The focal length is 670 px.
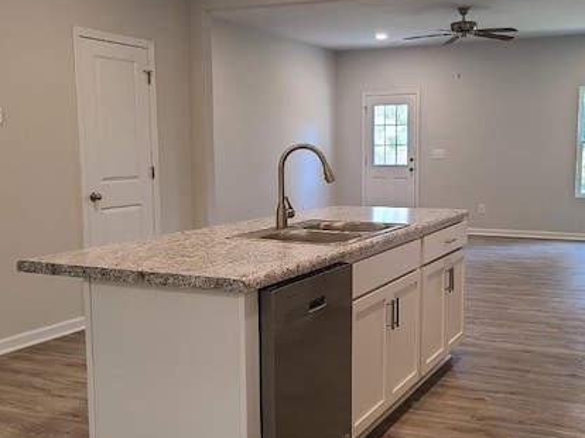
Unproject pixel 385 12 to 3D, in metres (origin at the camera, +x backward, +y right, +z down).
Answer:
(-6.74, 0.93, -2.08)

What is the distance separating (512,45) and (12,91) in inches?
255

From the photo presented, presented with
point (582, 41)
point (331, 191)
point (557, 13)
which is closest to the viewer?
point (557, 13)

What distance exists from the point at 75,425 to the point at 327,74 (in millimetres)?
7409

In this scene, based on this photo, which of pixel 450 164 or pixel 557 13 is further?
pixel 450 164

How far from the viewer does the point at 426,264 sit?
10.3 feet

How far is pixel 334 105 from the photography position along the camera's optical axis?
388 inches

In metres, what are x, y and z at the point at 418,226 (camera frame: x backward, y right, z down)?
(-2.98, 0.57, 0.03)

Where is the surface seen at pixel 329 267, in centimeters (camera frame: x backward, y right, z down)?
(-224, 13, 16)

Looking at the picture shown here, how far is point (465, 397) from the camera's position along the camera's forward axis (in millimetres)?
3213

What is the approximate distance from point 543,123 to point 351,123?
8.96 ft

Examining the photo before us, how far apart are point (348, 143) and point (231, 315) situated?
26.9 feet

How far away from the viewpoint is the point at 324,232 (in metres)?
2.84

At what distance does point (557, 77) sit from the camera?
8332mm

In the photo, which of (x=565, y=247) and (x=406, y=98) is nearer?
(x=565, y=247)

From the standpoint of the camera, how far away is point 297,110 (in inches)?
346

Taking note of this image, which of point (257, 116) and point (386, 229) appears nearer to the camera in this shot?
point (386, 229)

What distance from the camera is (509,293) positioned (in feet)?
18.0

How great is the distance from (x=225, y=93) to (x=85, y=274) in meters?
5.45

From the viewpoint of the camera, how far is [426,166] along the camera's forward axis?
9315mm

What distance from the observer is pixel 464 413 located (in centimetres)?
302

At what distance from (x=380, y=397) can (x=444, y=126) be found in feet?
22.8

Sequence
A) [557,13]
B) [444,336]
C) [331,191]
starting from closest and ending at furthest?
[444,336] < [557,13] < [331,191]
